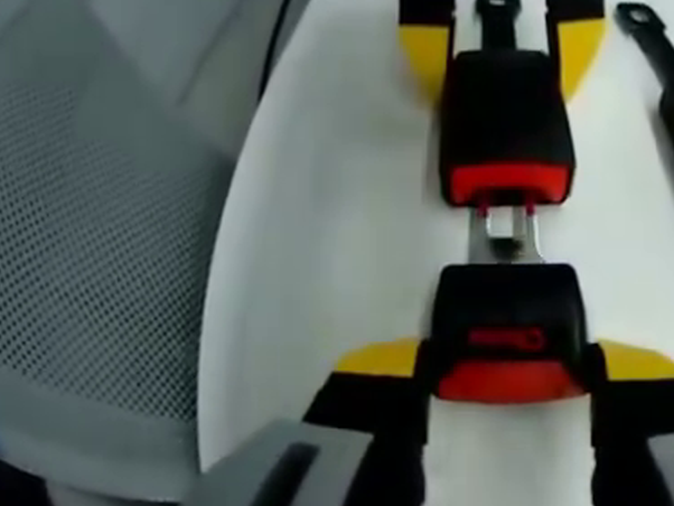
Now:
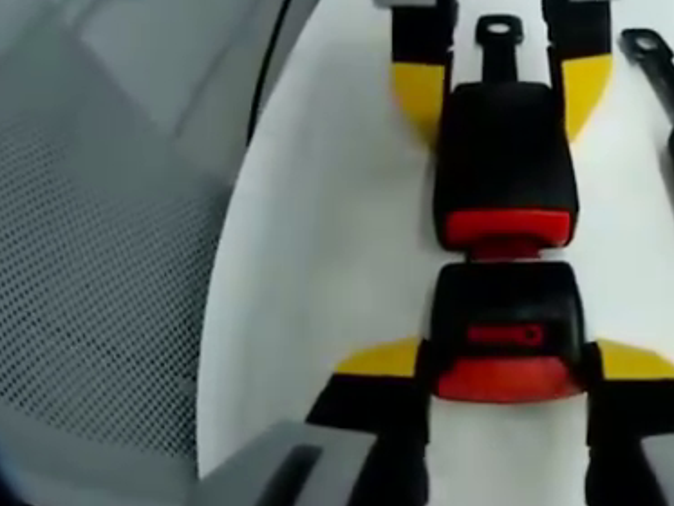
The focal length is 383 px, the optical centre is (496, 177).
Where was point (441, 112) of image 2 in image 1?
[445, 74]
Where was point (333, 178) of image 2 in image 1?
[340, 136]
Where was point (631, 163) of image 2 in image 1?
[624, 123]
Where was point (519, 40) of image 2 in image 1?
[517, 12]
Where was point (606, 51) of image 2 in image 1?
[599, 15]
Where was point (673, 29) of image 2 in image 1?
[663, 4]
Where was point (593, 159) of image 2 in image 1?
[587, 117]
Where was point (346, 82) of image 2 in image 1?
[351, 49]
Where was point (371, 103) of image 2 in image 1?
[376, 68]
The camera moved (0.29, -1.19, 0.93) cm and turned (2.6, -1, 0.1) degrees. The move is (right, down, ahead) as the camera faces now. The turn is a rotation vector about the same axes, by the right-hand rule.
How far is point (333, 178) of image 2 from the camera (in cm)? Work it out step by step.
Match in image 1: (340, 136)
Lens distortion: too large to triangulate
Depth ≈ 16.6 cm
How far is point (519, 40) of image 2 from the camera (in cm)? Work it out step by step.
Match in image 1: (517, 12)
Lens distortion: too large to triangulate
Depth ≈ 21.1 cm
